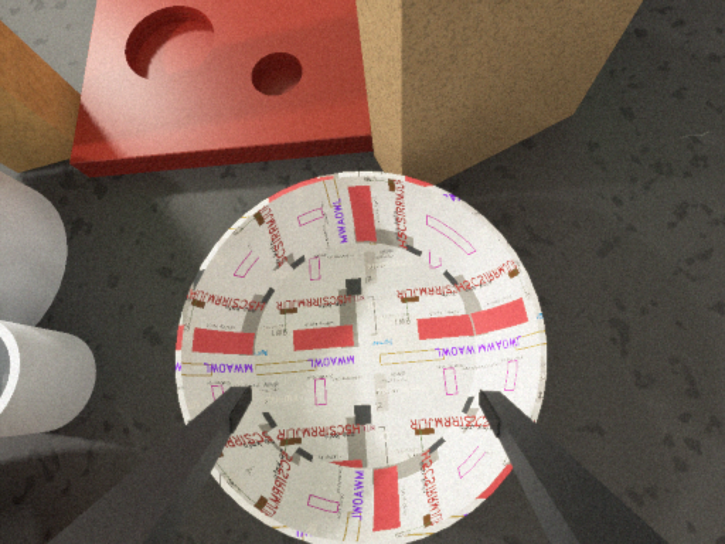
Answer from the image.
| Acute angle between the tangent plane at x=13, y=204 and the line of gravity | 1° |
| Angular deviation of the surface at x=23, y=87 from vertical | 0° |
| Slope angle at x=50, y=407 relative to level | 89° |
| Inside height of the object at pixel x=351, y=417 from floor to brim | 35 mm |
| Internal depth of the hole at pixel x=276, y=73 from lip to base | 12 mm |
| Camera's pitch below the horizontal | 73° |
